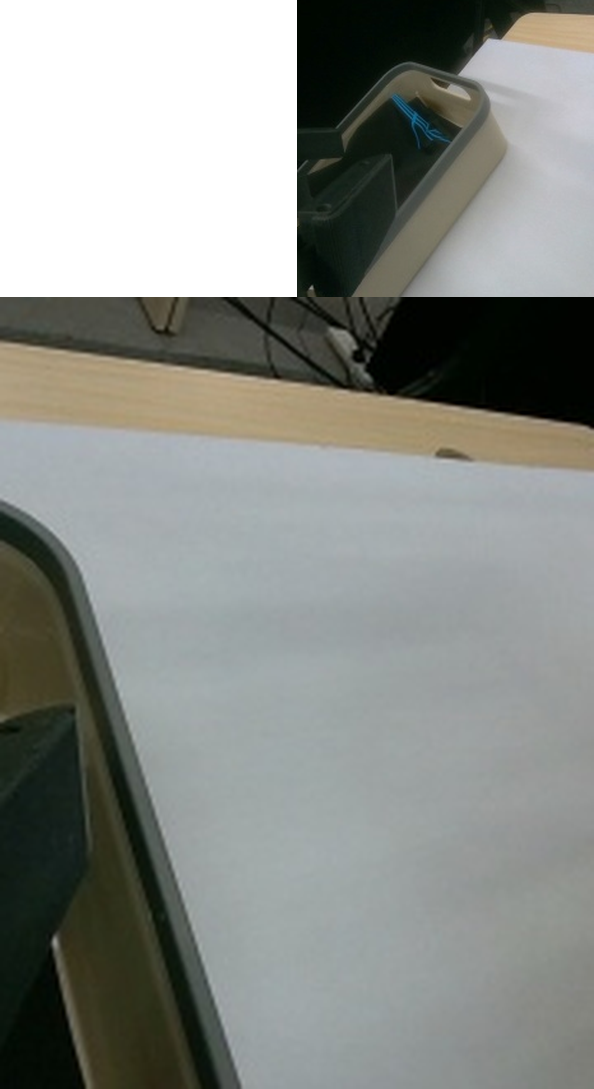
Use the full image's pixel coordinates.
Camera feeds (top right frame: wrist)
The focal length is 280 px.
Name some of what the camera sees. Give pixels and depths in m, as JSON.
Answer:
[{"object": "black cloth", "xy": [394, 132], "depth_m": 0.378}]

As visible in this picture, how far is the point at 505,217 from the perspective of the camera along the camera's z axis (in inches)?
11.35

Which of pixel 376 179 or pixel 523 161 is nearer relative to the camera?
pixel 376 179

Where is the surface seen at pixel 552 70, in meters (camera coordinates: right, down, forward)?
(0.146, -0.106, 0.362)

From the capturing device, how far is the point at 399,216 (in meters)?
0.246

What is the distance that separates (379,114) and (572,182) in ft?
0.863

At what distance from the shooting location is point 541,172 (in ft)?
0.962

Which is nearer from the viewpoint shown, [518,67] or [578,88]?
[578,88]

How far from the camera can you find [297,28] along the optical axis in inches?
23.86

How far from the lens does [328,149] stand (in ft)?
0.752

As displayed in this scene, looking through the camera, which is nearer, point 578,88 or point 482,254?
point 482,254

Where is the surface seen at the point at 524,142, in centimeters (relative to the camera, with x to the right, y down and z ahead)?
(9.6, -0.8, 32.6)

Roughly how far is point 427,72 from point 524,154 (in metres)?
0.161

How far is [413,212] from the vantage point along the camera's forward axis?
0.837ft

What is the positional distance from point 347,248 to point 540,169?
10.34 inches

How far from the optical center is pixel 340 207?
0.216 ft

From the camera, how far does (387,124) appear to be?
38.2 centimetres

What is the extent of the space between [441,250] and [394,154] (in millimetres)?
138
